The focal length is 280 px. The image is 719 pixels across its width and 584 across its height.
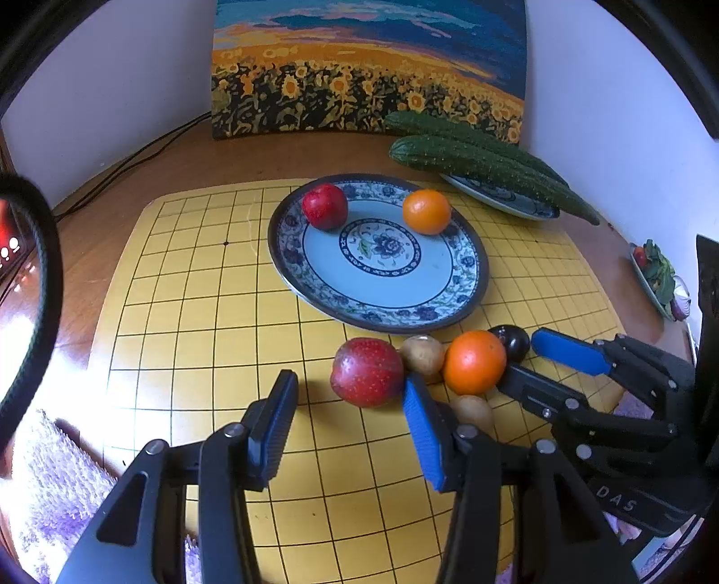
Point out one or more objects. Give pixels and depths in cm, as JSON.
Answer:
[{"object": "red apple", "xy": [367, 371], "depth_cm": 10.6}]

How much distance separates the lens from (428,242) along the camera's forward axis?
190 millimetres

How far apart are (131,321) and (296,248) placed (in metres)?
0.117

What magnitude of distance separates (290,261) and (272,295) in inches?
0.88

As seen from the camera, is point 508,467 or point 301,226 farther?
point 301,226

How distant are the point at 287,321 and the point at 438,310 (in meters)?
0.085

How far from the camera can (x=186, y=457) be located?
0.068 meters

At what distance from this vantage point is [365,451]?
0.113 metres

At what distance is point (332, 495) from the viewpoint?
100 millimetres

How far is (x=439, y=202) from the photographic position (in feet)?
0.562

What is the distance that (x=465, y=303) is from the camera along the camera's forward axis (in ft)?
0.502

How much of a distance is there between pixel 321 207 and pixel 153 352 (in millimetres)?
132

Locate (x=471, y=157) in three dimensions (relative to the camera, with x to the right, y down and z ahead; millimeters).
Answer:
(106, -130, 196)

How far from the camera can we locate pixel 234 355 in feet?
0.430

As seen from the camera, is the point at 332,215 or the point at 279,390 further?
the point at 332,215

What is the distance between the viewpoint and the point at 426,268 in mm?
175

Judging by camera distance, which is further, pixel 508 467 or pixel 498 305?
pixel 498 305

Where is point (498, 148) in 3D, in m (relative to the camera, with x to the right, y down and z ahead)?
(0.182, -0.193, 0.257)
